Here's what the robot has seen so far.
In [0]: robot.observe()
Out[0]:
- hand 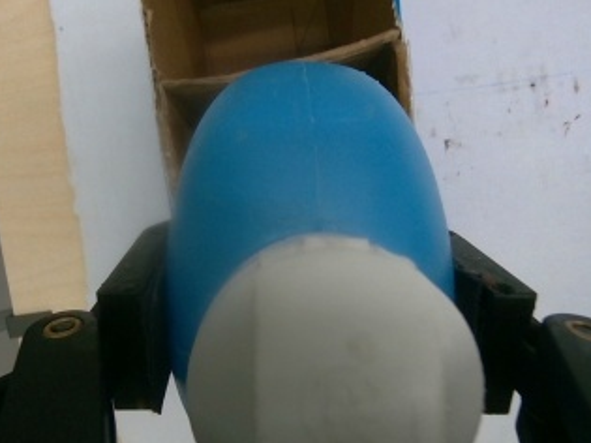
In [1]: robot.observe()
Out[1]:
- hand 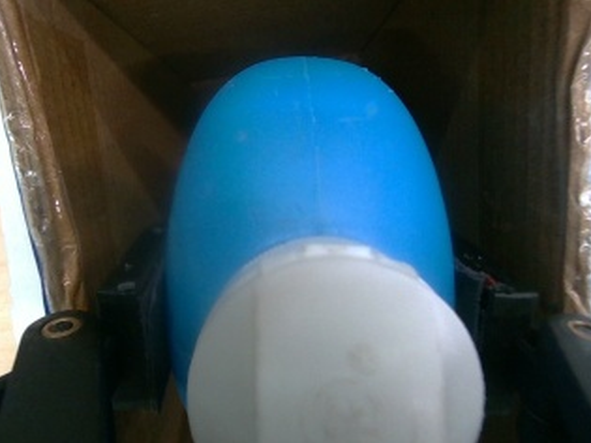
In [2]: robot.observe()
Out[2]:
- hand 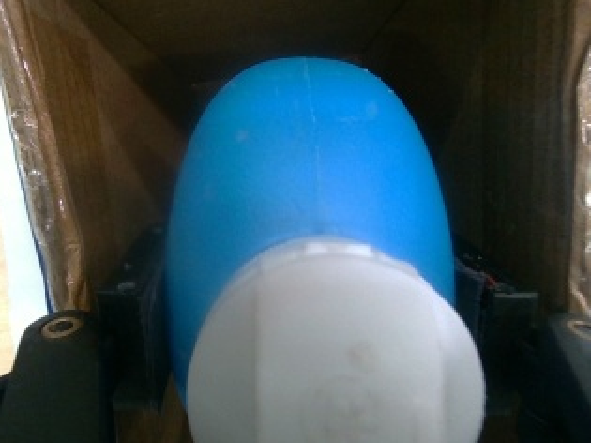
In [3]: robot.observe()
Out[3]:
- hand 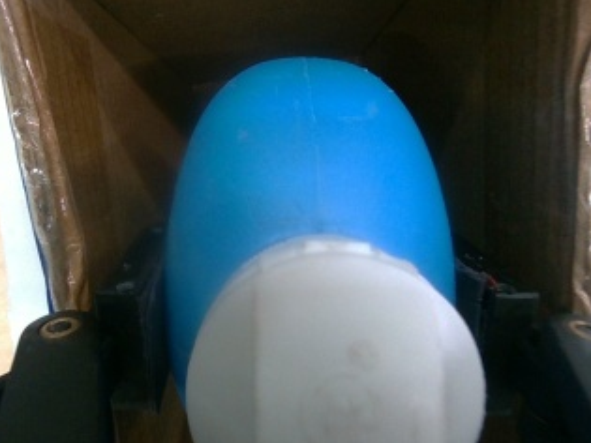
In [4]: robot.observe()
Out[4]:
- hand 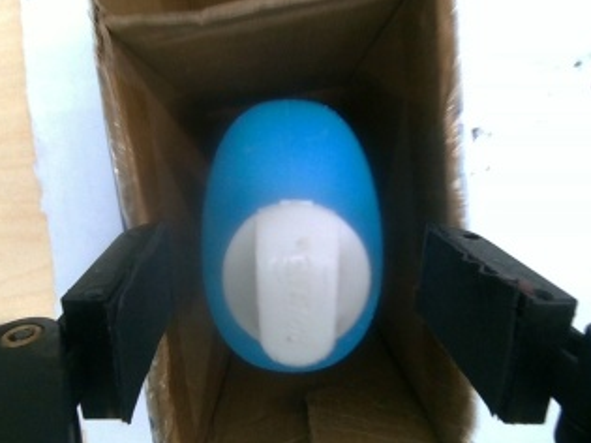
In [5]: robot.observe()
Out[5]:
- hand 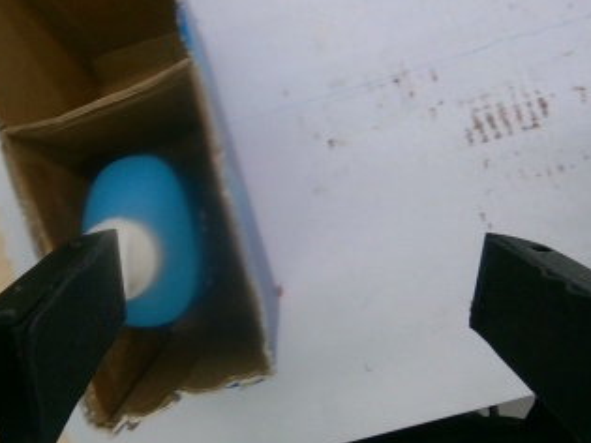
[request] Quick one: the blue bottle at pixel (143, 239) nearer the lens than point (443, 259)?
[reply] yep
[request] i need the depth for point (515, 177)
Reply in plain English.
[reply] Somewhere near 36.6 cm.
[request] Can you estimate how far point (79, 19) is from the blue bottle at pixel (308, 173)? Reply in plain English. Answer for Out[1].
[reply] approx 5.9 cm
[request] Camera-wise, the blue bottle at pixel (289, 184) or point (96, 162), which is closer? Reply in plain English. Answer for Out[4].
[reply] The blue bottle at pixel (289, 184).
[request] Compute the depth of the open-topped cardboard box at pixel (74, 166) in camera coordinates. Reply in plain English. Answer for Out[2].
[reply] It's 6.8 cm away.
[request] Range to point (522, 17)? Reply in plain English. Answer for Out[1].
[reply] 7.0 cm from the camera.
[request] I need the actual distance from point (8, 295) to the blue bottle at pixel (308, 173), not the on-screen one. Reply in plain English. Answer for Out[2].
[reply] About 27.7 cm.
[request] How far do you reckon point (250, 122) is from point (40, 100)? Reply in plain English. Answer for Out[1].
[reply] Somewhere around 3.4 cm.
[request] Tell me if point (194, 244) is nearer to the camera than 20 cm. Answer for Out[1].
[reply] yep
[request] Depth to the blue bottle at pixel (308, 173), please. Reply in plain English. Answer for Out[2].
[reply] 6.1 cm or so.
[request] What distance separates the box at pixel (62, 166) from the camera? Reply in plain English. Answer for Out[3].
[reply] It's about 6.4 cm away.
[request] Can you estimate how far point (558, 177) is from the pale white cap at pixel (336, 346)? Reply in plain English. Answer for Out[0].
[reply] Around 35.4 cm, point to point.
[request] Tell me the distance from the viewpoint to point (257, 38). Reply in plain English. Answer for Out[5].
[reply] It's roughly 34.9 cm from the lens.
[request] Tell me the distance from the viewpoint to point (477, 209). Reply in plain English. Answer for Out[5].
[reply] It's roughly 36.5 cm from the lens.
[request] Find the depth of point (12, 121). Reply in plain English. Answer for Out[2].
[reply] Looks like 5.9 cm.
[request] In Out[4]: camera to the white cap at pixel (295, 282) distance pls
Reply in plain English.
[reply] Around 8.5 cm.
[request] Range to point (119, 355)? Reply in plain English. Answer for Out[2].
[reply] Depth: 6.5 cm.
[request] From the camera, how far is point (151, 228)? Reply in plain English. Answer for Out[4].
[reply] Looks like 9.2 cm.
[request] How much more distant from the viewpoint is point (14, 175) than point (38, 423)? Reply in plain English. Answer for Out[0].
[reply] Point (14, 175) is farther by 29.1 cm.
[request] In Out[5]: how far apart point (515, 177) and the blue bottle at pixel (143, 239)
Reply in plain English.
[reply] roughly 32.2 cm
